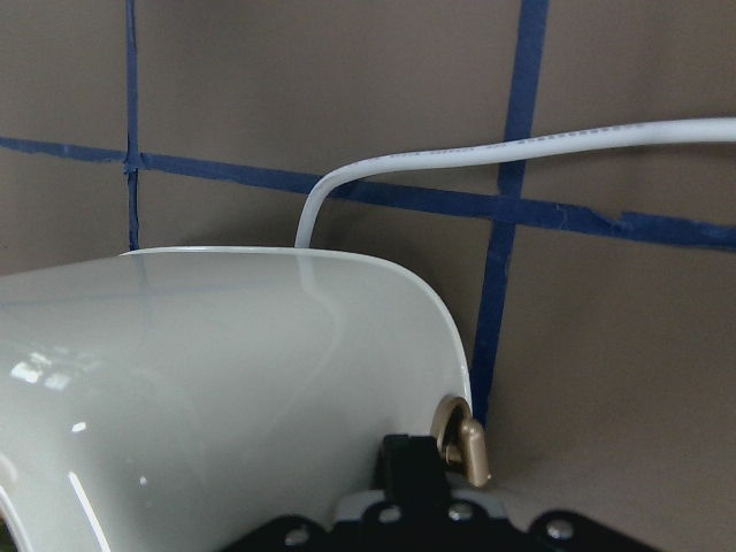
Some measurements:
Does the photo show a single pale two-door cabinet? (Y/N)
N.
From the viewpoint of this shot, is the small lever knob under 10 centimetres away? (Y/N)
N.
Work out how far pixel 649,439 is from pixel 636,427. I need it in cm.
Approximately 0.6 centimetres.
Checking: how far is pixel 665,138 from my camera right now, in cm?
Approximately 17.3 centimetres.
